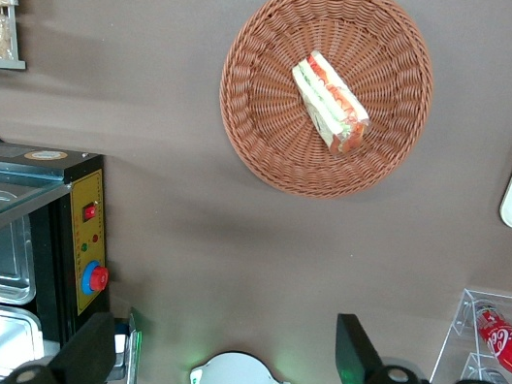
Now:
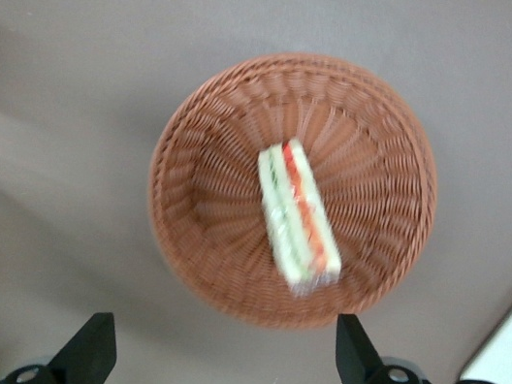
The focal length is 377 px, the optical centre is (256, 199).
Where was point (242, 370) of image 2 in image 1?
[324, 251]
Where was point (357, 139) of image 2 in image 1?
[360, 37]
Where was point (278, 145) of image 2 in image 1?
[304, 60]
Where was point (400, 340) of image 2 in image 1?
[441, 191]
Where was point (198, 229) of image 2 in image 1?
[263, 141]
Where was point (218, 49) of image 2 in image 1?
[244, 6]
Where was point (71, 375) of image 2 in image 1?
on the gripper
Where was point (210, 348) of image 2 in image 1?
[295, 239]
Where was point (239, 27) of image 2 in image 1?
out of view
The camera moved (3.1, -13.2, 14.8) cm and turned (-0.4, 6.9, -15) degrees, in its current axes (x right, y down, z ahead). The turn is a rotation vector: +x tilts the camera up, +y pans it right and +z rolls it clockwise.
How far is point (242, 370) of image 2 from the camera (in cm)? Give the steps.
In image 1: (324, 251)
Lens distortion: small
Without the rotation = (324, 251) rotated by (0.4, -6.9, 15) degrees = (263, 257)
Parallax in y = 257 − 370 = -113 px
Pixels from centre = 257 − 199 = 58 px
Depth = (focal length × move down − pixels from centre × move ahead) ÷ parallax = (377 × (-13.2) − 58 × 14.8) ÷ (-113) = (-4976.4 − 858.4) ÷ (-113) = -5834.8 ÷ (-113) = 51.6 cm
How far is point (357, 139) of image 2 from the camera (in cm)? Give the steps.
In image 1: (360, 37)
Lens distortion: small
Without the rotation = (360, 37) rotated by (0.4, -6.9, 15) degrees = (350, 65)
Parallax in y = 65 − 139 = -74 px
Pixels from centre = 65 − 199 = -134 px
Depth = (focal length × move down − pixels from centre × move ahead) ÷ parallax = (377 × (-13.2) − (-134) × 14.8) ÷ (-74) = (-4976.4 − (-1983.2)) ÷ (-74) = -2993.2 ÷ (-74) = 40.4 cm
